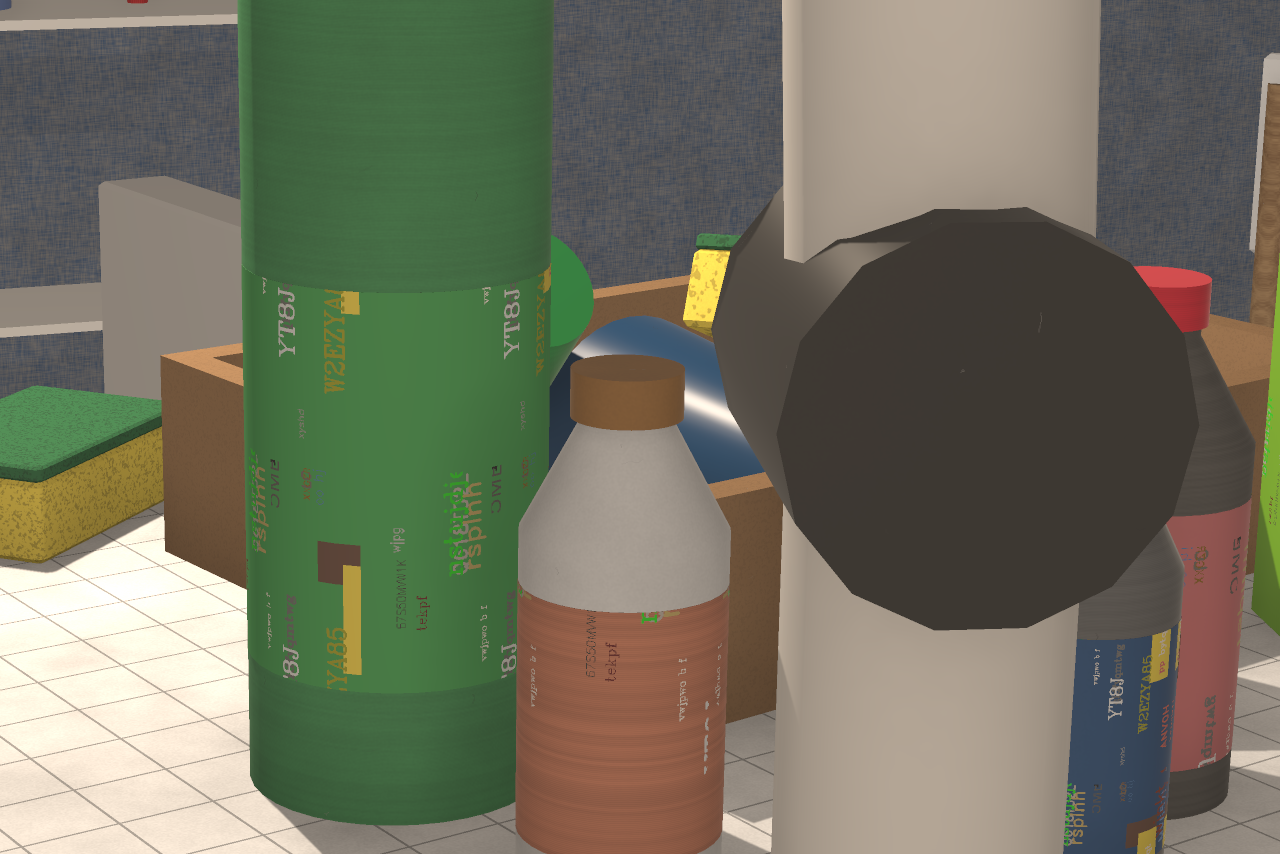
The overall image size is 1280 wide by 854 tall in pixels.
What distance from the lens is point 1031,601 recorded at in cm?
56.6

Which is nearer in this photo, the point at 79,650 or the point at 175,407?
the point at 79,650

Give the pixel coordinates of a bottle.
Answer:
(622,628)

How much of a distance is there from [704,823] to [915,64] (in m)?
0.265

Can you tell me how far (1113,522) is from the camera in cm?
56.3

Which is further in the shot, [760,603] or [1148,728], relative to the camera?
[760,603]

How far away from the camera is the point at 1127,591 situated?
2.364 ft

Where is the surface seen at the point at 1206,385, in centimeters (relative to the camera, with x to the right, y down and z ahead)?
(16.1, -1.2, 79.3)

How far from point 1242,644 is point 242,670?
1.120 ft

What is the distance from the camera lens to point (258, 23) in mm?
755

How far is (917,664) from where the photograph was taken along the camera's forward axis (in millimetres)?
582

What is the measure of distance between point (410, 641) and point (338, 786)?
0.161ft

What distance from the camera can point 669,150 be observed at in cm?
347.8

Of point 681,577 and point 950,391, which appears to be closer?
point 950,391

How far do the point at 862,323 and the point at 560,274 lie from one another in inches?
17.13

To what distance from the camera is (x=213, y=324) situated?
228.9cm

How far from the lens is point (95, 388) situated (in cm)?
325.0

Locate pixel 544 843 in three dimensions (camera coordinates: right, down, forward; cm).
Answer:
(-2.5, 11.1, 74.2)
